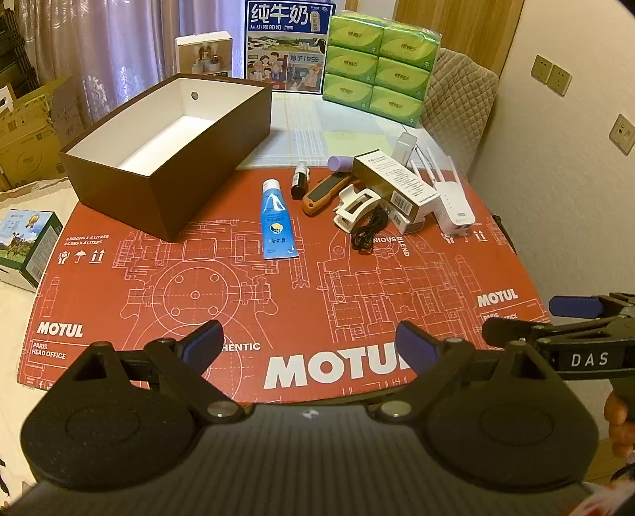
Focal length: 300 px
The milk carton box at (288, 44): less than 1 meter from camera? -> Yes
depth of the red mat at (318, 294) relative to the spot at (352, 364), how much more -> 0.055 meters
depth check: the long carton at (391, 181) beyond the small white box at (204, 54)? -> No
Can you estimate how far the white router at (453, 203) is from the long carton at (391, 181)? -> 0.116 meters
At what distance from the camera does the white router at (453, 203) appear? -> 0.442 meters
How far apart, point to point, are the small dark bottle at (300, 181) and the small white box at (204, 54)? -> 0.429 meters
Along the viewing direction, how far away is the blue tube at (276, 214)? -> 0.424 meters
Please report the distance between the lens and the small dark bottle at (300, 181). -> 0.466 meters
